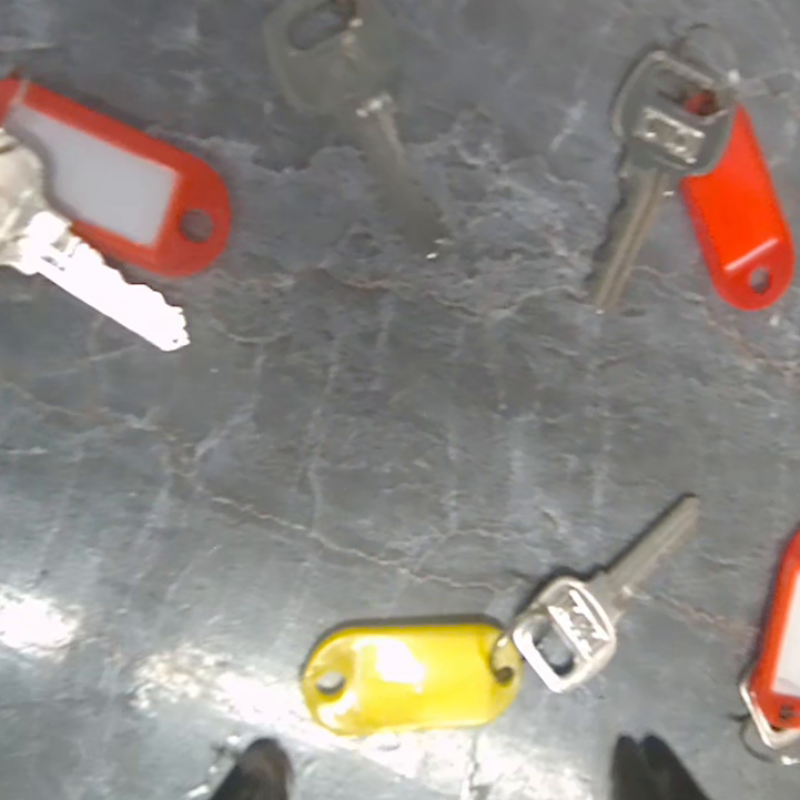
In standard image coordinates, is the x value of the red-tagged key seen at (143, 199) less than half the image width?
yes
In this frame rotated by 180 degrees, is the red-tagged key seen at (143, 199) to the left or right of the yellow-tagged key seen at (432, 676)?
right
